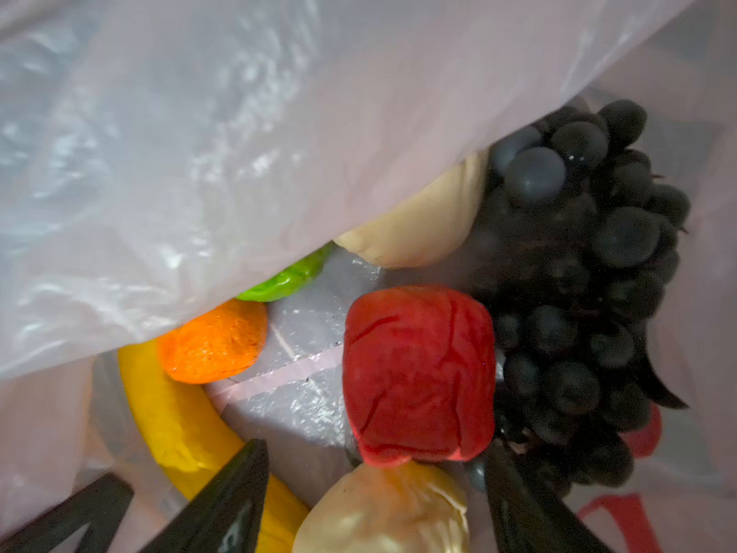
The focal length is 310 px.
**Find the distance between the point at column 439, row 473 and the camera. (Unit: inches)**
5.5 in

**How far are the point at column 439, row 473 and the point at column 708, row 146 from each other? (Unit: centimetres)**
18.7 cm

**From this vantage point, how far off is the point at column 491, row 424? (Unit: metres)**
0.109 m

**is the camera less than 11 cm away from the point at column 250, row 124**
Yes

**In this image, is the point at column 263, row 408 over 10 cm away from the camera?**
Yes

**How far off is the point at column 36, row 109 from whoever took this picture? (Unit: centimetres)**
6.0 cm

